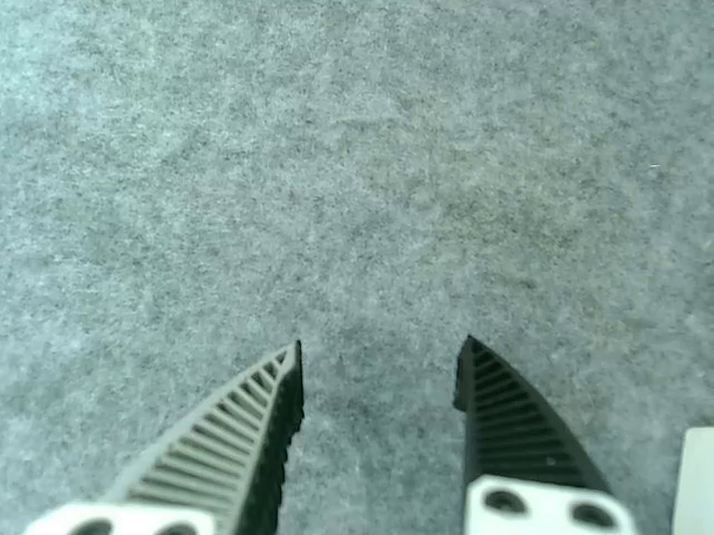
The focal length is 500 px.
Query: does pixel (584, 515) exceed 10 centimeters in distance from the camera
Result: No
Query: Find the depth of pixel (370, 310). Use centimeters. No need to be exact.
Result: It's about 18 centimeters away.
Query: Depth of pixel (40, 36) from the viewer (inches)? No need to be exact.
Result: That's 8 inches.
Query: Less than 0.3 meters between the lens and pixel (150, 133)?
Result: Yes
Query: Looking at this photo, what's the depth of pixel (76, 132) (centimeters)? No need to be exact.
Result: Its depth is about 18 centimeters.
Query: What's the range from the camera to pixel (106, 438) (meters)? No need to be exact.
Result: Somewhere near 0.16 meters.
